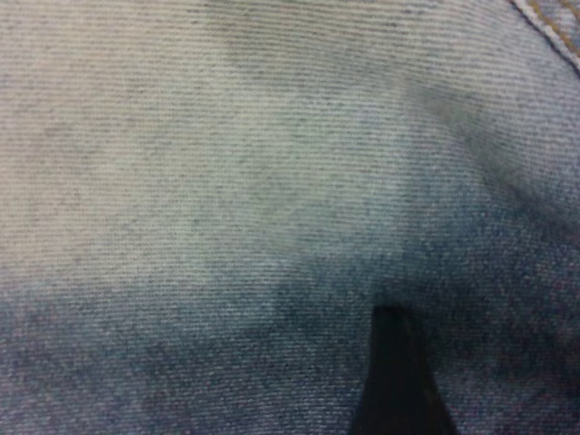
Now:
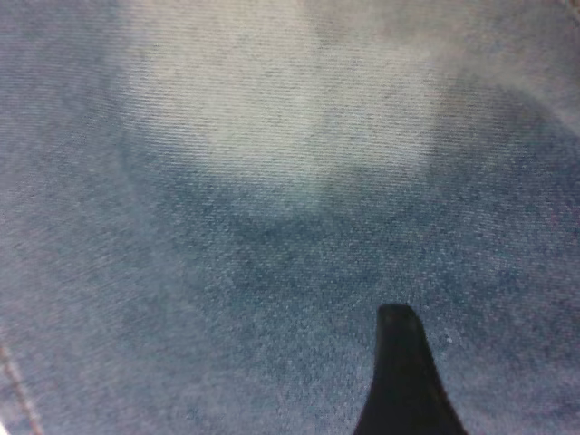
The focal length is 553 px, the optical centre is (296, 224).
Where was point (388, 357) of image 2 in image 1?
on the gripper
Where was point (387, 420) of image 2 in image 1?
on the gripper
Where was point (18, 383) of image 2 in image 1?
out of view
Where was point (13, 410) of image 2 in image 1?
out of view
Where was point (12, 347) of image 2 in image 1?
out of view
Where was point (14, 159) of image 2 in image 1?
out of view
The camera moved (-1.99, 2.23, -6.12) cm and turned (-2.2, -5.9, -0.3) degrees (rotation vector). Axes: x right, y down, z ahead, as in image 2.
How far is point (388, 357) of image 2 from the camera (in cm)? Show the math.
Same point in image 1: it moves with the camera, so can't triangulate
Estimated depth ≈ 10.2 cm
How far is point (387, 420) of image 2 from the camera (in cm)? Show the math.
Same point in image 1: it moves with the camera, so can't triangulate
Estimated depth ≈ 8.3 cm
